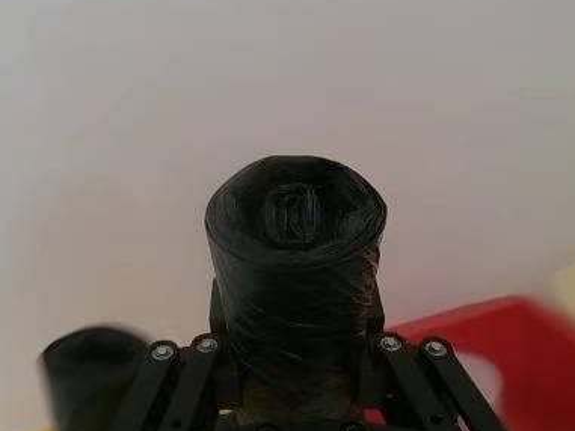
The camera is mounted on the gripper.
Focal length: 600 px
Prompt: Camera distance of the garbage bag at (293, 237)? Reply in plain English.
Response: The camera is separated from the garbage bag at (293, 237) by 146 millimetres.

Prompt: So how far away from us is the surface at (39, 122) in this picture? Reply in plain English.
Response: From the lens, the surface at (39, 122) is about 354 millimetres away.

Prompt: i need the depth for the surface at (193, 6)
Reply in plain English.
Response: The distance between the lens and the surface at (193, 6) is 353 millimetres.

